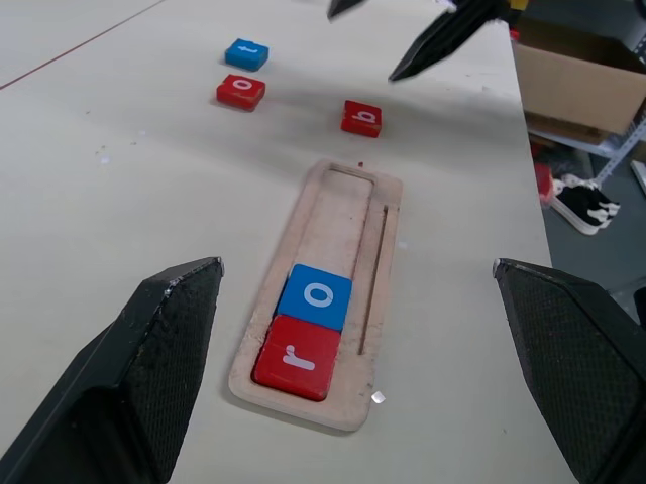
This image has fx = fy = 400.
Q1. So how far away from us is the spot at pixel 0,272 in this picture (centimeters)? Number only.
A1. 16.7

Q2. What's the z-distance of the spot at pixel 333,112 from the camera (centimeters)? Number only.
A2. 31.8

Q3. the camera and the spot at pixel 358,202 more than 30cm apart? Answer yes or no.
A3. no

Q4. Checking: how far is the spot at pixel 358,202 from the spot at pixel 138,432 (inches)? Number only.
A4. 7.8

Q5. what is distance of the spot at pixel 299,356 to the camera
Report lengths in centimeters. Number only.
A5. 16.4

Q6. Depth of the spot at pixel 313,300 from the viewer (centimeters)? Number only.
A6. 18.5

